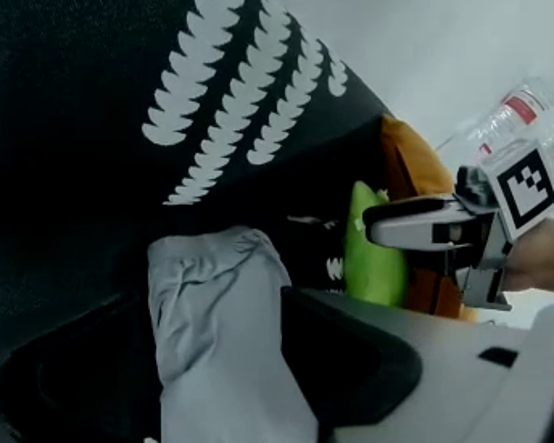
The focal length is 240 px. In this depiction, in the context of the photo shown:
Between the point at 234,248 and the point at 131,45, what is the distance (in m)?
0.272

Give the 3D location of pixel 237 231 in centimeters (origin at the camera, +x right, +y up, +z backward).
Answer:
(-5.7, -1.5, -36.1)

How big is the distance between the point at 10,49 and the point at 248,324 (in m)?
0.366

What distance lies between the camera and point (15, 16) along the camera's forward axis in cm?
6.1

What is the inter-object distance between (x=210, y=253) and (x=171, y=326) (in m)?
0.101

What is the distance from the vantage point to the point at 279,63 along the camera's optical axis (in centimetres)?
22.2

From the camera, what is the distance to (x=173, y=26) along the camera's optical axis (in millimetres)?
137

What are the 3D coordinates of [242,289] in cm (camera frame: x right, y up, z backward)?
(-4.2, -8.9, -32.0)

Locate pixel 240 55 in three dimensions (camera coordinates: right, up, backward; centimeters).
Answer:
(-2.7, 15.2, -19.1)

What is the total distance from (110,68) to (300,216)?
454 mm

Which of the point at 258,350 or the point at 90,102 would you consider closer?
the point at 90,102

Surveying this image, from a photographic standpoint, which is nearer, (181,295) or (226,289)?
(181,295)

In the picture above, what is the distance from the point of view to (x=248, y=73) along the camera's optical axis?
0.209 meters

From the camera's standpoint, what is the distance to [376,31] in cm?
31.3

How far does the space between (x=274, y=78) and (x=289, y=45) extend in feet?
0.126

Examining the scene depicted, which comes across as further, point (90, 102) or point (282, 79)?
point (282, 79)

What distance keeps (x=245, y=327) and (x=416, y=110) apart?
2.130 ft

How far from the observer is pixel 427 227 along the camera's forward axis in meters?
0.231

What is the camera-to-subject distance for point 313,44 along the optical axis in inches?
9.66

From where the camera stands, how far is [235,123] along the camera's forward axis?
0.245m

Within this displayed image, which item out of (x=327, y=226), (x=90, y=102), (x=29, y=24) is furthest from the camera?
(x=327, y=226)

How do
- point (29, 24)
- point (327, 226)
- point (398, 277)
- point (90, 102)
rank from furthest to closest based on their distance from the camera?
point (327, 226) → point (398, 277) → point (90, 102) → point (29, 24)

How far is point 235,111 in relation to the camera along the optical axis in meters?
0.234
